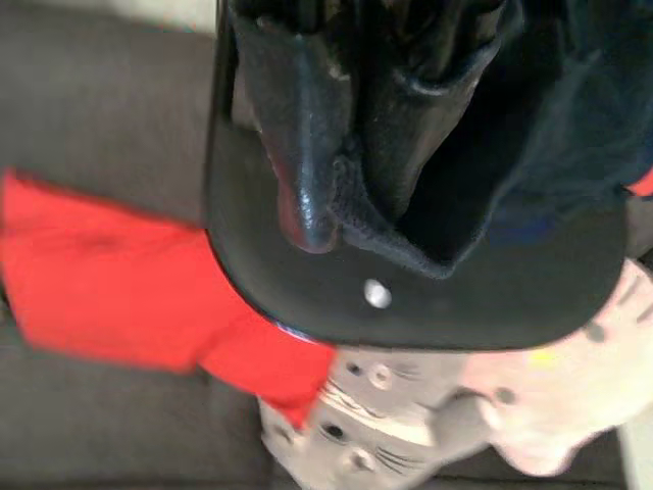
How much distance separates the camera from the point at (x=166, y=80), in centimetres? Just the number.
53.5
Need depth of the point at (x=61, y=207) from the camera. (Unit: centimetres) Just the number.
55.2
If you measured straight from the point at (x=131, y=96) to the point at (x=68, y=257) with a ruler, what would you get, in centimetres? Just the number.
24.2
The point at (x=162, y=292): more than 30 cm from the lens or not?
Yes
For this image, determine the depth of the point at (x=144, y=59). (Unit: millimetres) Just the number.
533
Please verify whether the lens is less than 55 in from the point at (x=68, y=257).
Yes
